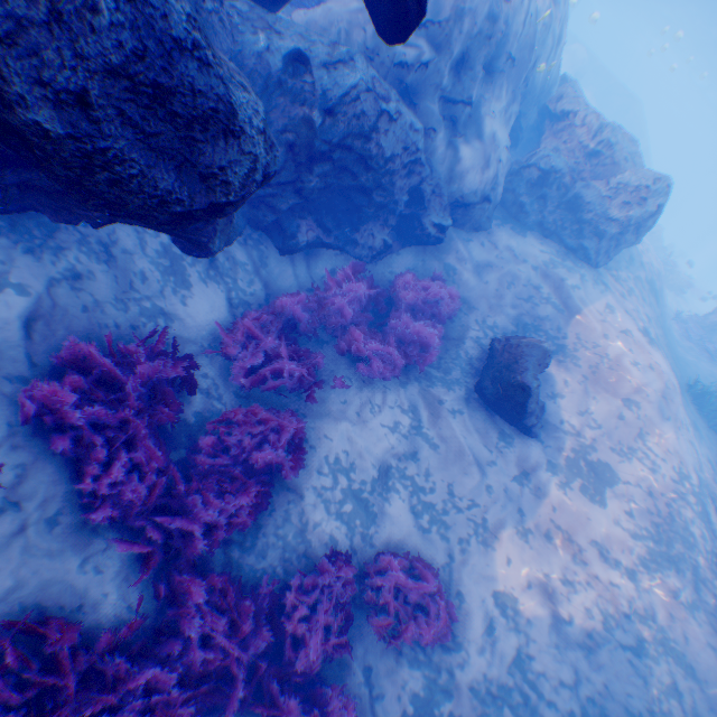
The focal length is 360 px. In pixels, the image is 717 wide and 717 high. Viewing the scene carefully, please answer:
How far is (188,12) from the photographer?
2.92 m

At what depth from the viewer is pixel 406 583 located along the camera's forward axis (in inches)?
222

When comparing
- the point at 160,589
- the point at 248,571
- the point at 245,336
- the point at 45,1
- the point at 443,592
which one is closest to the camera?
the point at 45,1

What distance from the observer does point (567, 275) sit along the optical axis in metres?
10.5

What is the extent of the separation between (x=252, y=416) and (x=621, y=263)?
14425 mm

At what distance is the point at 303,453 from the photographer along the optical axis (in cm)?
602

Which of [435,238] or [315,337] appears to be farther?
[435,238]

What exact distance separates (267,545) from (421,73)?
32.7ft

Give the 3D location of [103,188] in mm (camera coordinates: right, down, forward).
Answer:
(-2215, -1475, 3115)

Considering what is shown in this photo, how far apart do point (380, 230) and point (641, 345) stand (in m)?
7.75

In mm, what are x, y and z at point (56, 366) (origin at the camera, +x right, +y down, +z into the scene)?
(-3685, 103, 4375)

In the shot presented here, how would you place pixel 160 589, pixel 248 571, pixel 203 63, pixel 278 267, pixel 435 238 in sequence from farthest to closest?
pixel 435 238 > pixel 278 267 > pixel 248 571 > pixel 160 589 > pixel 203 63

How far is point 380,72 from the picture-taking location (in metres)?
7.85

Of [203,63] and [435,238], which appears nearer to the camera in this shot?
[203,63]

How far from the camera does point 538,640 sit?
5.88 meters

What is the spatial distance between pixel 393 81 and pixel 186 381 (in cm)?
787

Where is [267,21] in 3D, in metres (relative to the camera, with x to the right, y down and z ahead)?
(-1.55, -5.72, 6.09)

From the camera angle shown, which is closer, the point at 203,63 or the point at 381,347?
the point at 203,63

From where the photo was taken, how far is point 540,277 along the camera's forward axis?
403 inches

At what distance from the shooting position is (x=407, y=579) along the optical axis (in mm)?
5652

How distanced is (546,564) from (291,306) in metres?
6.77

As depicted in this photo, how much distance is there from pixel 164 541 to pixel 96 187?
400cm

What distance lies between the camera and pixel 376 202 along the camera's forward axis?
8.37 m
